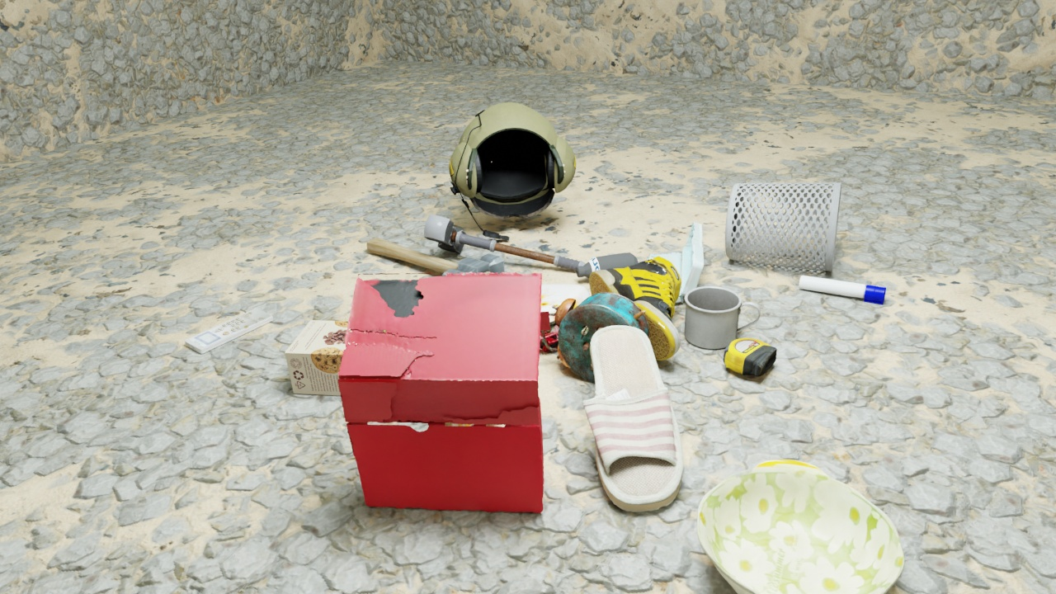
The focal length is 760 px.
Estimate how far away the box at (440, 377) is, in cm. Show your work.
Edges: (440, 275), (440, 509)
True size parallel to the image plane ≈ 25.2 cm
Size in pixels = 509 − 275 = 234 px
Depth = focal length × true size / size in pixels = 760 × 25.2 / 234 = 81.8 cm
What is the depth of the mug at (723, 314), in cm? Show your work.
Edges: (685, 308), (758, 308)
True size parallel to the image plane ≈ 11.1 cm
Size in pixels = 758 − 685 = 73 px
Depth = focal length × true size / size in pixels = 760 × 11.1 / 73 = 115.6 cm
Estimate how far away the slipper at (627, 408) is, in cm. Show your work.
Edges: (611, 325), (650, 511)
True size parallel to the image plane ≈ 23.0 cm
Size in pixels = √((650 − 611)² + (511 − 325)²) = 190 px
Depth = focal length × true size / size in pixels = 760 × 23.0 / 190 = 92.0 cm
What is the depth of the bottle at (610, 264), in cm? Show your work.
Edges: (576, 272), (635, 256)
True size parallel to the image plane ≈ 10.9 cm
Size in pixels = √((635 − 576)² + (272 − 256)²) = 61 px
Depth = focal length × true size / size in pixels = 760 × 10.9 / 61 = 135.8 cm
